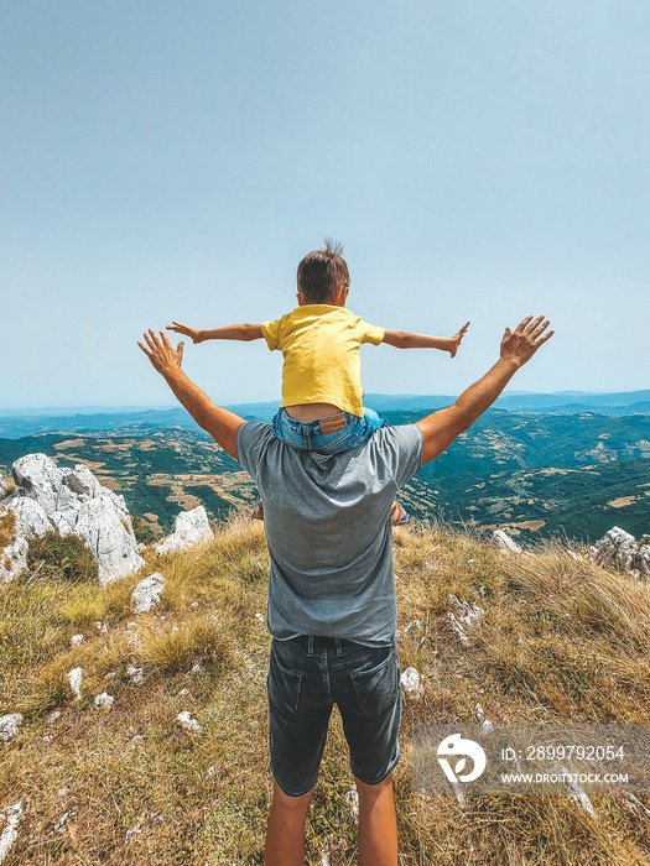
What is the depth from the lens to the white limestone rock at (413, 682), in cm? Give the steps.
Edge pixels: (412, 666), (412, 694)
Physical span parallel to the image plane ≈ 29.5 cm
Apparent span = 694 - 666 = 28 px
Focal length ≈ 340 px
Depth = focal length × physical span / apparent span = 340 × 29.5 / 28 = 358.2 cm
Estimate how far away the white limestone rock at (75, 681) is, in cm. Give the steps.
Edge pixels: (79, 667), (77, 698)
Physical span parallel to the image plane ≈ 34.4 cm
Apparent span = √((79 - 77)² + (698 - 667)²) = 31 px
Depth = focal length × physical span / apparent span = 340 × 34.4 / 31 = 377.3 cm
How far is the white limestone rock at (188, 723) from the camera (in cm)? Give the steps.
Edge pixels: (180, 712), (199, 732)
Physical span parallel to the image plane ≈ 26.5 cm
Apparent span = √((199 - 180)² + (732 - 712)²) = 28 px
Depth = focal length × physical span / apparent span = 340 × 26.5 / 28 = 321.8 cm
